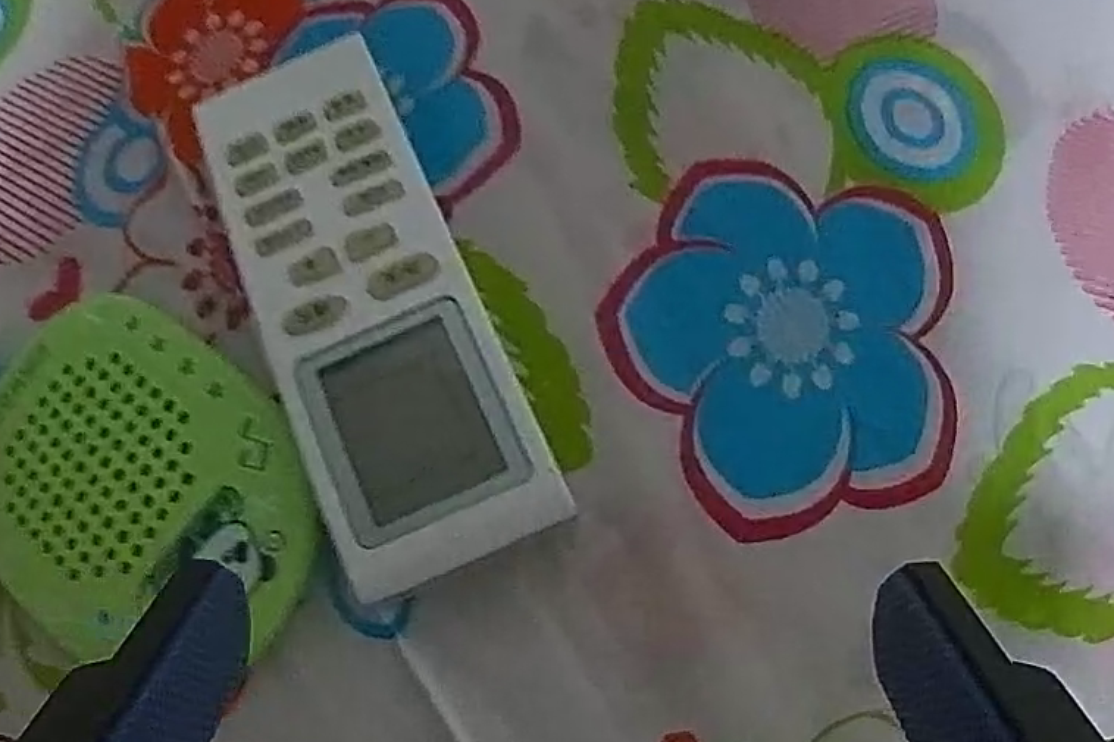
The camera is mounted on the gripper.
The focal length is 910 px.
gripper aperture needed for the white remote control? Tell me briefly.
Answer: The white remote control: about 43 millimeters.
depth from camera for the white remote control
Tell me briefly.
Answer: I'd estimate 165 millimeters.
